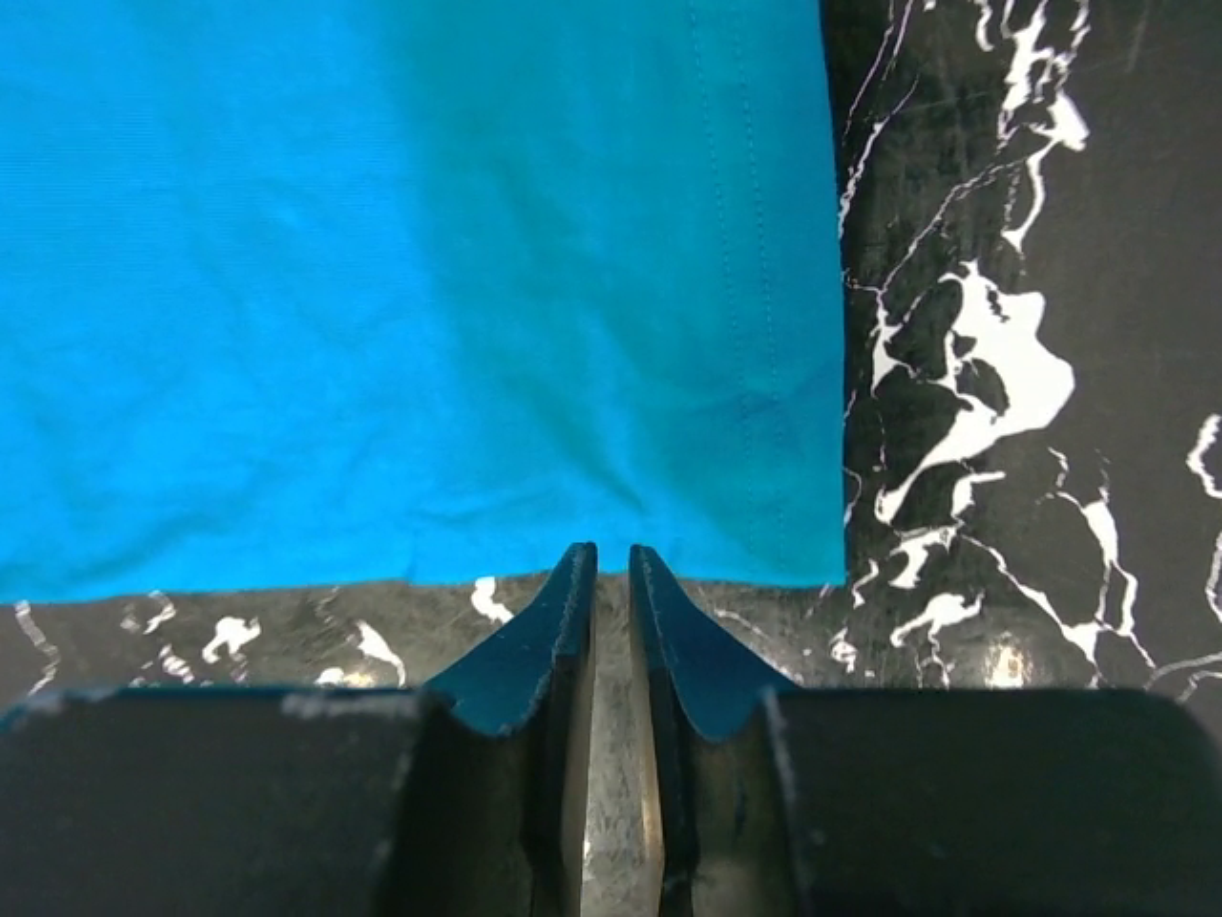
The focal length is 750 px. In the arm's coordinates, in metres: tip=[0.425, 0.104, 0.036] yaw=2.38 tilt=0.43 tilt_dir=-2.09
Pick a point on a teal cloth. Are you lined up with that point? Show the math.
Teal cloth: pixel (426, 291)
Where the gripper would land: (623, 502)
Gap right in the picture ≈ -0.041 m
Gap up in the picture ≈ 0.048 m
Picture right, in the arm's axes = (cos(yaw), sin(yaw)) = (cos(2.38), sin(2.38)) = (-0.724, 0.690)
Picture up, in the arm's axes = (-sin(yaw), cos(yaw)) = (-0.690, -0.724)
Move = gap right × picture right + gap up × picture up = -0.041 × (-0.724, 0.690) + 0.048 × (-0.690, -0.724) = (-0.003, -0.063) m
New position = tip + move = (0.425, 0.104) + (-0.003, -0.063) = (0.422, 0.041) m
Distance to move = √((-0.003)² + (-0.063)²) = 0.063 m
Lined up (within 0.02 m)? 0.063 ≥ 0.02, so no
